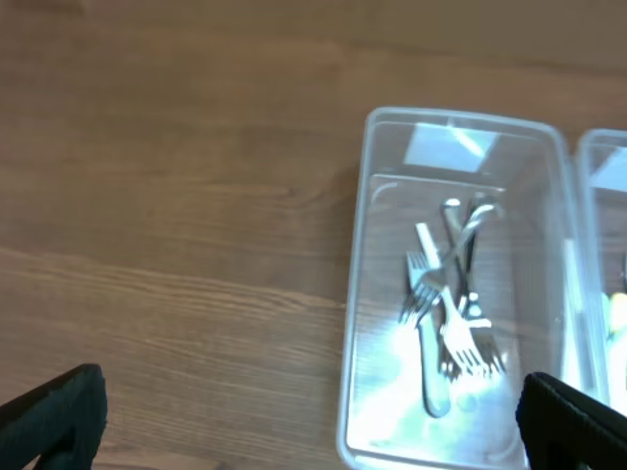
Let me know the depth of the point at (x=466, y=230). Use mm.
462 millimeters

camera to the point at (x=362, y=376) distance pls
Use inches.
15.5 inches

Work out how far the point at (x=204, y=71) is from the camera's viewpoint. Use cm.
57.1 centimeters

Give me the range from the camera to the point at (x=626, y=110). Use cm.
54.6 centimeters

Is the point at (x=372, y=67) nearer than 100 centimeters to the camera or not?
yes

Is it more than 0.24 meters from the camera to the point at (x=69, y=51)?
yes

